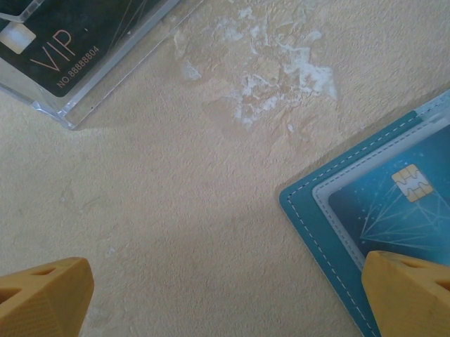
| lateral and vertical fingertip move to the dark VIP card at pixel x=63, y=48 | left 7 centimetres; up 7 centimetres |
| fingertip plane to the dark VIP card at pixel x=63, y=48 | 5 centimetres |
